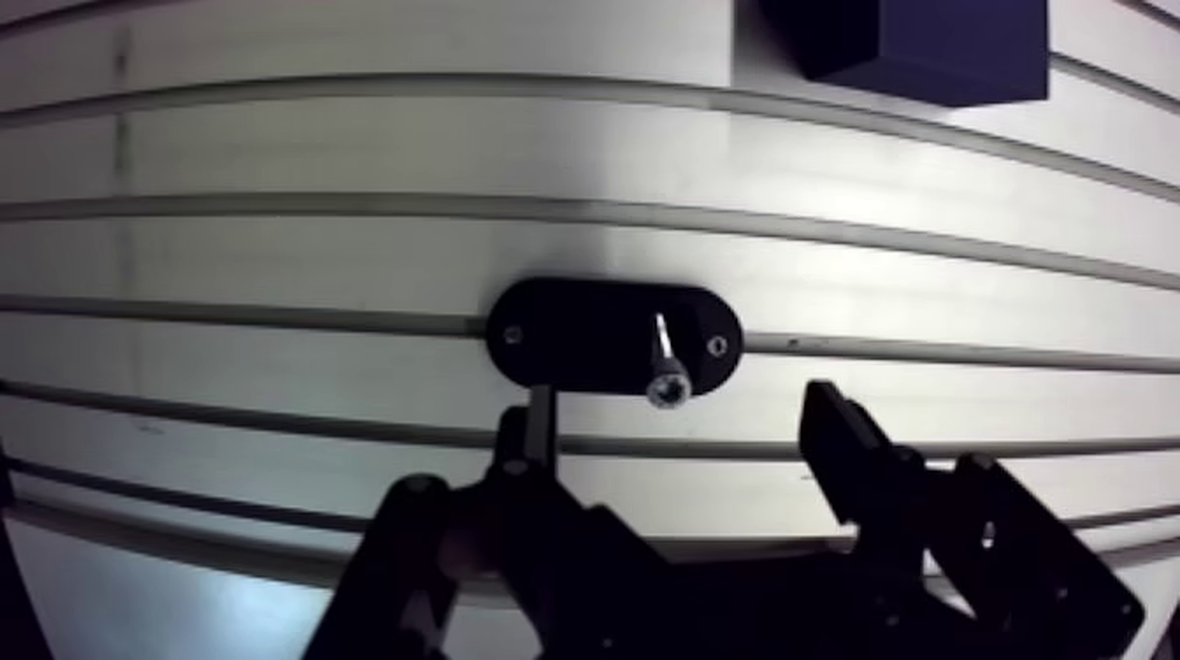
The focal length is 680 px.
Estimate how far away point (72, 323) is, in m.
0.279
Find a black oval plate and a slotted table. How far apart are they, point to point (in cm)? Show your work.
Black oval plate: at (571, 334), depth ≈ 26.6 cm
Slotted table: at (264, 246), depth ≈ 27.0 cm
Offset in the image plane ≈ 13.8 cm
Depth offset = 27.0 - 26.6 = 0.4 cm
Straight-line distance = √(offset in the image plane² + depth offset²) = √(13.8² + 0.4²) = 13.8 cm
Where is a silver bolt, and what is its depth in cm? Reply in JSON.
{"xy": [664, 365], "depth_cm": 23.0}
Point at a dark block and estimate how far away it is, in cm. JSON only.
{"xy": [912, 46], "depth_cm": 18.2}
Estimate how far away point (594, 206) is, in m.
0.270
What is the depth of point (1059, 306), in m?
0.273
